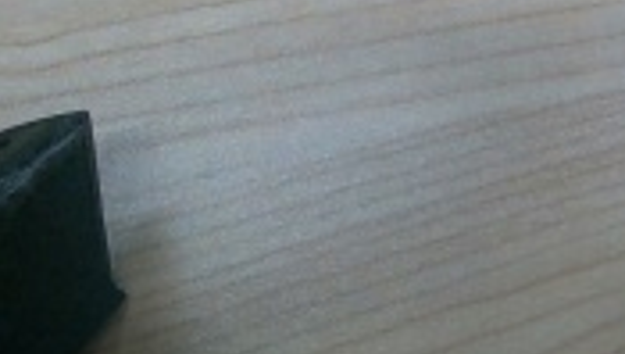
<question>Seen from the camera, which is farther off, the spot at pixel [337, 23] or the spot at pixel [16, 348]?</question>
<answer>Looks like the spot at pixel [337, 23].</answer>
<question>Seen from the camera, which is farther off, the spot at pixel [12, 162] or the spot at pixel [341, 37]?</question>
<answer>Looks like the spot at pixel [341, 37].</answer>
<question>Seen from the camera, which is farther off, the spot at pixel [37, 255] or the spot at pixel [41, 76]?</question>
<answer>Looks like the spot at pixel [41, 76].</answer>
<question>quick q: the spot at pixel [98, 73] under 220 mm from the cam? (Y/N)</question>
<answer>Y</answer>
